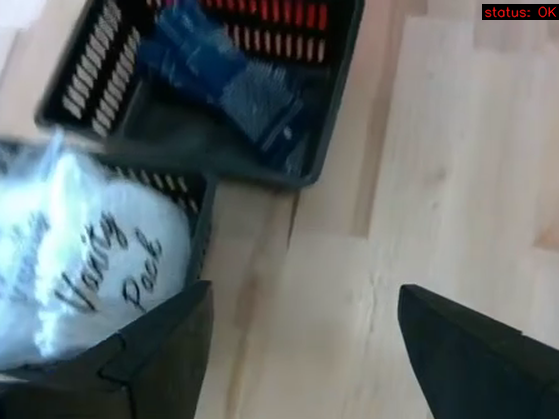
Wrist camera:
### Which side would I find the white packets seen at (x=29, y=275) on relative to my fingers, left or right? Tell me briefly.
Measured against the claw, the white packets seen at (x=29, y=275) lies left.

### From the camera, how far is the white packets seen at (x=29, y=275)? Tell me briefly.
From the viewpoint of this photo, the white packets seen at (x=29, y=275) is 17.5 centimetres away.

